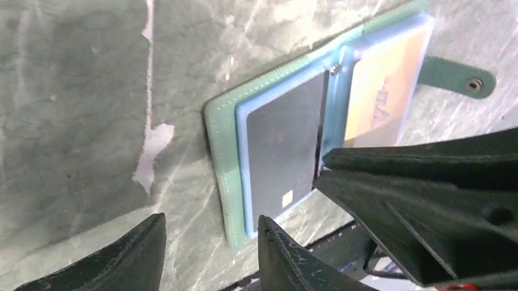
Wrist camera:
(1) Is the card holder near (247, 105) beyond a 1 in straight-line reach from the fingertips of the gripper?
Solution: Yes.
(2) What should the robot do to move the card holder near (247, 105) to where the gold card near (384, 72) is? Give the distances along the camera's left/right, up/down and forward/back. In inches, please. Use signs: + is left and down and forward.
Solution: (-3, -1, 1)
